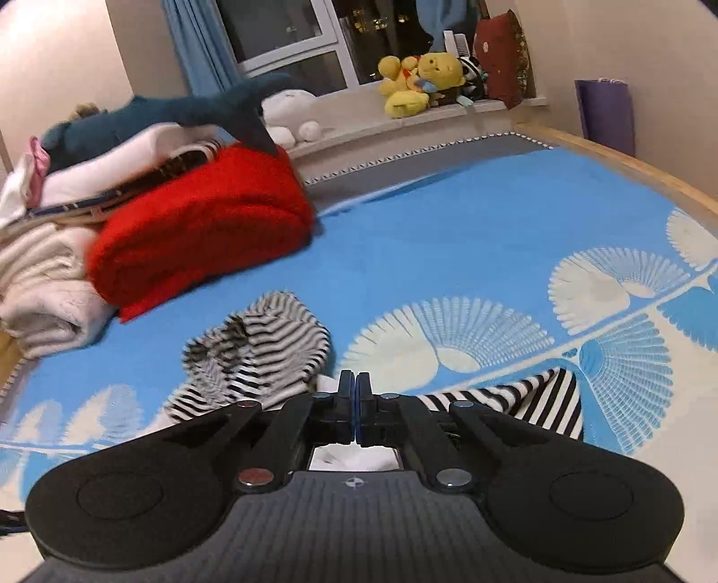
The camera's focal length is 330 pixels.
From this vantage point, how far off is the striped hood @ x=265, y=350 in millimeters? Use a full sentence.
The camera is separated from the striped hood @ x=265, y=350 by 468 millimeters.
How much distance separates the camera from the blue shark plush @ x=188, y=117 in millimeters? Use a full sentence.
From the lens, the blue shark plush @ x=188, y=117 is about 706 millimeters away.
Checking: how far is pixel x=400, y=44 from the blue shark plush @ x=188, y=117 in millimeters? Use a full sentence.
The vector from pixel x=400, y=44 to the blue shark plush @ x=188, y=117 has a length of 1426 millimeters.
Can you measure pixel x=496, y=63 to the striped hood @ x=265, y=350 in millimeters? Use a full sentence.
As the crow flies, pixel x=496, y=63 to the striped hood @ x=265, y=350 is 1241 millimeters.
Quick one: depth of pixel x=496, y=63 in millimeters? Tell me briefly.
Pixel x=496, y=63 lies at roughly 931 millimeters from the camera.
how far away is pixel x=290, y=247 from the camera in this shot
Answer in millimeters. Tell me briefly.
Pixel x=290, y=247 has a depth from the camera of 743 millimeters.
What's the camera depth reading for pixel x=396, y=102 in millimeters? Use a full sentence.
As far as I can tell, pixel x=396, y=102 is 1014 millimeters from the camera.
